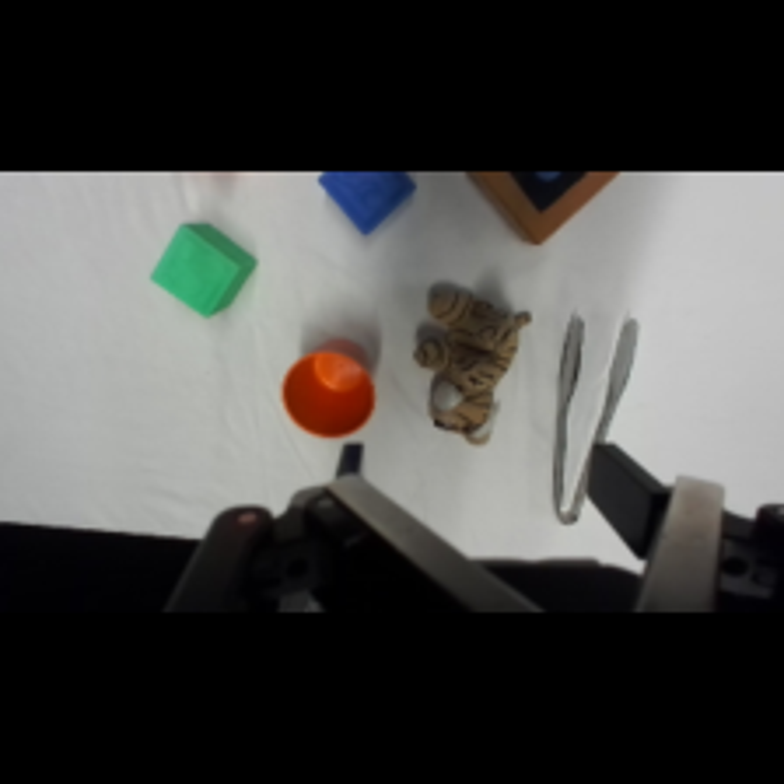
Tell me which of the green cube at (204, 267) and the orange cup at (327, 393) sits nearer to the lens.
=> the green cube
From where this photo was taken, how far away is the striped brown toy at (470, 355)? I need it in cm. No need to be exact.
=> 39 cm
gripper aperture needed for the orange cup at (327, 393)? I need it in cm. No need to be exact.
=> 9 cm
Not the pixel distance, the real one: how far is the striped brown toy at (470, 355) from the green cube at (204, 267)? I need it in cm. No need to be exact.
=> 24 cm
